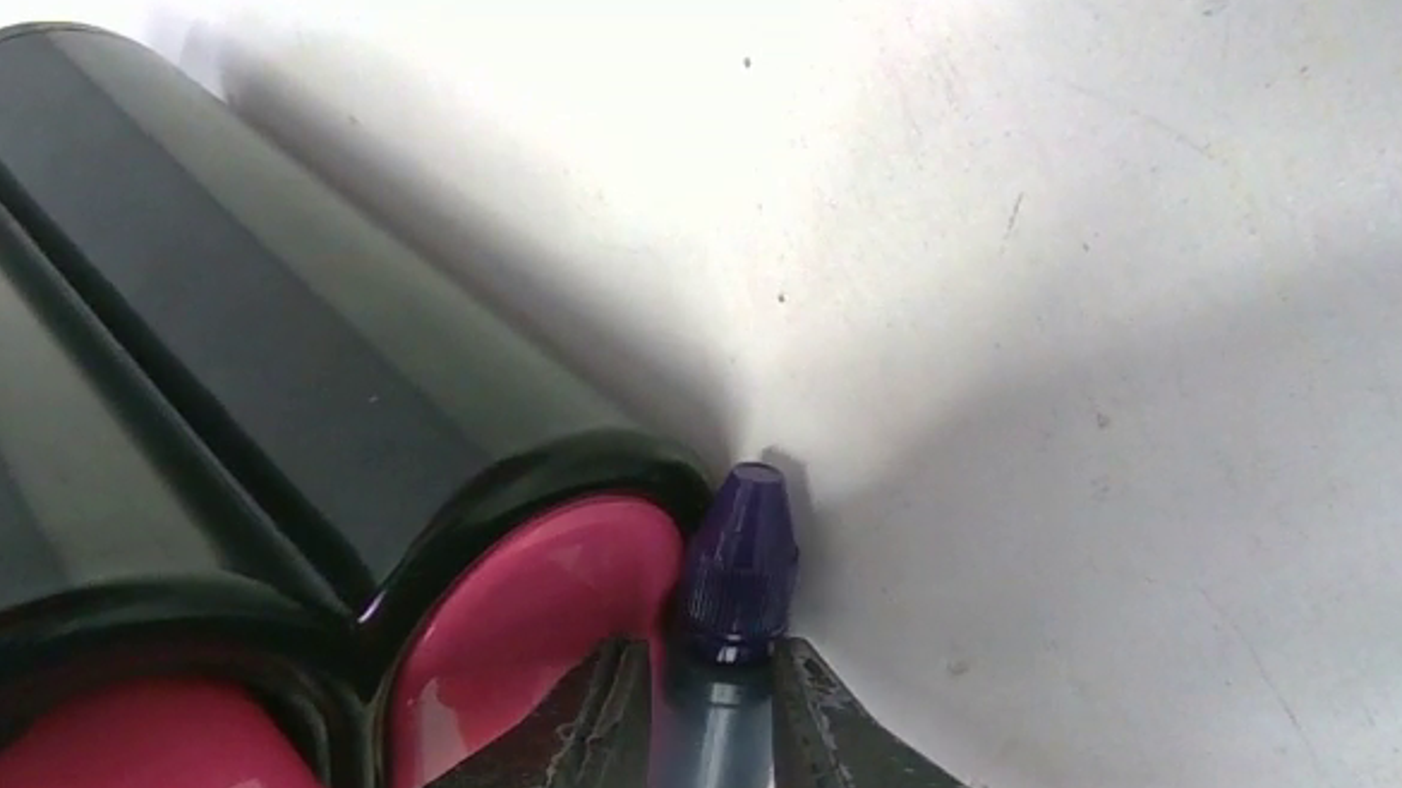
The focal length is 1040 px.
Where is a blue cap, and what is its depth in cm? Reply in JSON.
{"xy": [744, 544], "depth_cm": 14.4}
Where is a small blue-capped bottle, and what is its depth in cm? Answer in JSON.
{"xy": [729, 616], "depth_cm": 14.6}
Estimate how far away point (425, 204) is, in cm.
20.9
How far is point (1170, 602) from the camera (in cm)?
11.3
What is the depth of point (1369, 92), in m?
0.086
